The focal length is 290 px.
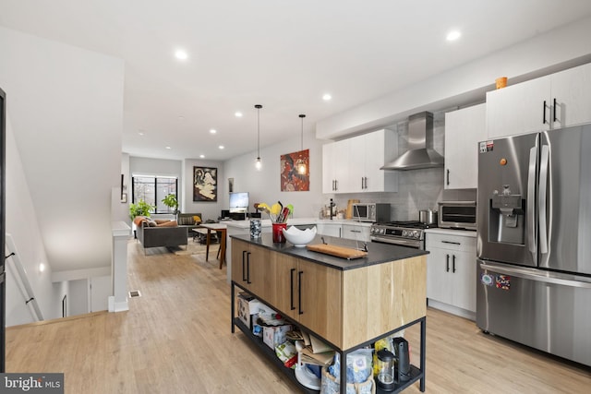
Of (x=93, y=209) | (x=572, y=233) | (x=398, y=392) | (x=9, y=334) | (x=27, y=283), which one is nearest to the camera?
(x=398, y=392)

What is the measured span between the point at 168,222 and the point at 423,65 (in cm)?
627

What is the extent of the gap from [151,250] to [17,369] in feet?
17.4

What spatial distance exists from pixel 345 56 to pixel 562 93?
1.90 m

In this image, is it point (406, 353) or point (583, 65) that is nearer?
point (406, 353)

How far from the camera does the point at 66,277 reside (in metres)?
4.74

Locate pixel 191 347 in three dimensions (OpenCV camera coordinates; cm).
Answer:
(-91, 132, 251)

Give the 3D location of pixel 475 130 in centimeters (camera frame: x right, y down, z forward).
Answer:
(199, -74, 317)

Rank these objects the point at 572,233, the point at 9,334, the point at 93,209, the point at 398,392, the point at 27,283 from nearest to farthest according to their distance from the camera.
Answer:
the point at 398,392 → the point at 572,233 → the point at 9,334 → the point at 27,283 → the point at 93,209

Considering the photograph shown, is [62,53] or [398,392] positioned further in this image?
[62,53]

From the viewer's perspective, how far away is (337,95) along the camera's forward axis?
407cm

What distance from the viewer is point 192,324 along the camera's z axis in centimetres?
298

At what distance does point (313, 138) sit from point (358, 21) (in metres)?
3.84

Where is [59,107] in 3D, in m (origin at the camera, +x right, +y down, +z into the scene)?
(-2.46, -0.93, 2.99)

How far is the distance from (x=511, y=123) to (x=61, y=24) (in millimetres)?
4098

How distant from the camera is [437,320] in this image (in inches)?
121

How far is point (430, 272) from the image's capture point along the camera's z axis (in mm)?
3389

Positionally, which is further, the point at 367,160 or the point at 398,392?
the point at 367,160

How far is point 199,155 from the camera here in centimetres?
970

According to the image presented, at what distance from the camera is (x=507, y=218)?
8.45 ft

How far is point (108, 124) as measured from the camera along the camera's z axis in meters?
3.30

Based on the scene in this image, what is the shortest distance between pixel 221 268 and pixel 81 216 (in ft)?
7.65

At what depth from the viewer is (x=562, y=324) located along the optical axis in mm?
2217
